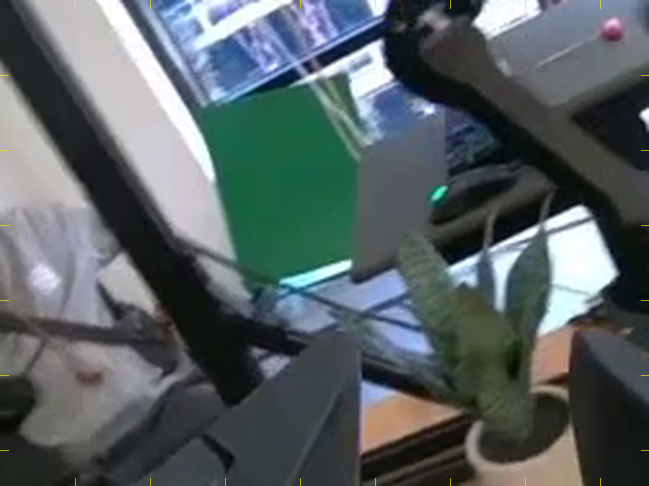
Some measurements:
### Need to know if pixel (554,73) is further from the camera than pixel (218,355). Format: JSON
{"estimate": true}

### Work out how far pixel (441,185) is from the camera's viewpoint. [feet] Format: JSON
{"estimate_ft": 4.0}

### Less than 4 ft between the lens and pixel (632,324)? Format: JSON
{"estimate": true}

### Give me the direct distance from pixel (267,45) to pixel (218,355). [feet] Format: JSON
{"estimate_ft": 9.8}

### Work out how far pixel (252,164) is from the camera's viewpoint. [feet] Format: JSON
{"estimate_ft": 11.5}

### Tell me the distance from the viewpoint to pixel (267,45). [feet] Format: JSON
{"estimate_ft": 11.7}

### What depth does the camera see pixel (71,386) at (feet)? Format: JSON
{"estimate_ft": 5.3}

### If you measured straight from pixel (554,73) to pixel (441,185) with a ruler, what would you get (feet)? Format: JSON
{"estimate_ft": 0.7}

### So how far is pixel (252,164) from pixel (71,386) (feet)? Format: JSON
{"estimate_ft": 6.5}

